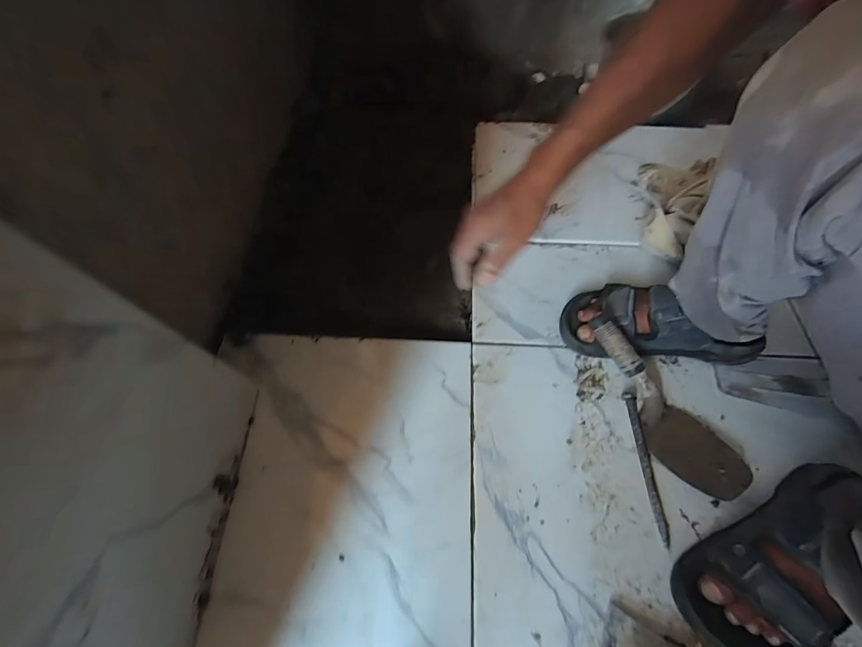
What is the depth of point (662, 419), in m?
0.451
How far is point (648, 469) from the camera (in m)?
0.459
